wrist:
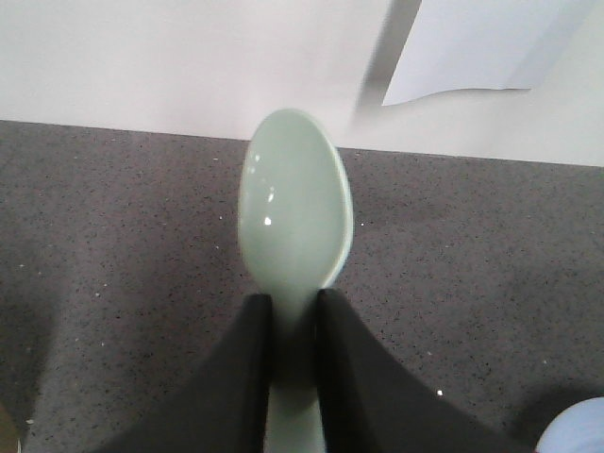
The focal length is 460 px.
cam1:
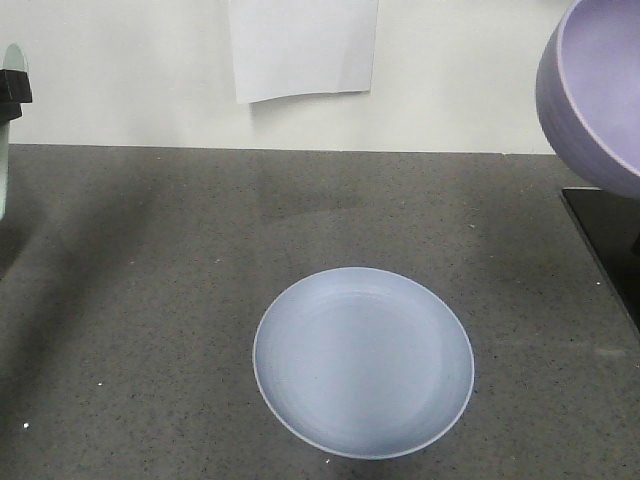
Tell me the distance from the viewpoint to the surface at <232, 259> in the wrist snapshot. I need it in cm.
44.5 cm

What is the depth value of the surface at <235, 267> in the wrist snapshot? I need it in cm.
43.9 cm

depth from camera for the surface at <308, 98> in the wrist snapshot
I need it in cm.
51.5 cm

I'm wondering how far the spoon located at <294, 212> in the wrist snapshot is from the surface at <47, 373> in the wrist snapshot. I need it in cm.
32.5 cm

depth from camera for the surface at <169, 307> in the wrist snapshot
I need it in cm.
40.8 cm

